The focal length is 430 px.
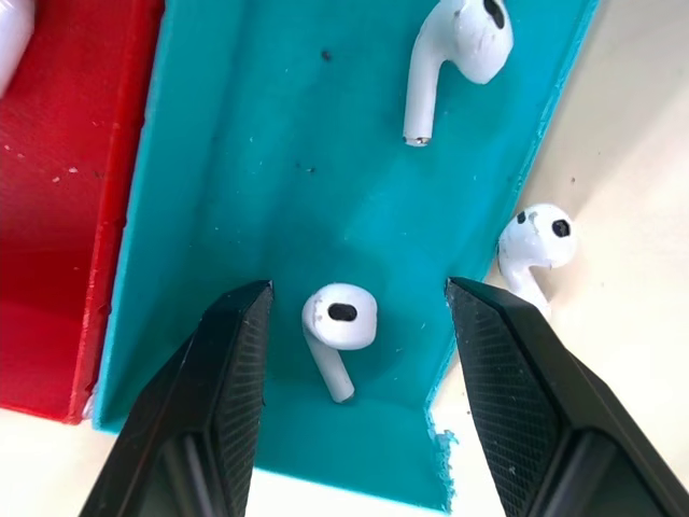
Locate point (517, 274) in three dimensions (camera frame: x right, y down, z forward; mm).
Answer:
(45, 4, 108)

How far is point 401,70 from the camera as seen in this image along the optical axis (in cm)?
9.6

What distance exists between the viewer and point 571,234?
0.100 meters

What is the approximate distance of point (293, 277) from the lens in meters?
0.113

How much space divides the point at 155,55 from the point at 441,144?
0.211ft

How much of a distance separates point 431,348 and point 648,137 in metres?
0.077

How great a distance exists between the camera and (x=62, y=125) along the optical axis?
103mm

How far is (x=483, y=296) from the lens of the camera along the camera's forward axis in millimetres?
83

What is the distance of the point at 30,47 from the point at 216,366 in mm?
90

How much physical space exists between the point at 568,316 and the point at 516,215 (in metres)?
0.037

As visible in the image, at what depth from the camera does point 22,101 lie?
101 mm

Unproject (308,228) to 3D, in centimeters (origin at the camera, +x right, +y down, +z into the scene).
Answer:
(-0.8, -0.8, 10.9)

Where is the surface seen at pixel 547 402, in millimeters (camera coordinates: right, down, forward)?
(30, 21, 60)

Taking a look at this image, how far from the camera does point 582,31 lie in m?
0.095

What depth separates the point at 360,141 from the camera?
102 millimetres

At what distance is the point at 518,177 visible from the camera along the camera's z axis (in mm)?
106

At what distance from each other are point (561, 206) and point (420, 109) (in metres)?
0.047

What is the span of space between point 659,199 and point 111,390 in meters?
0.140
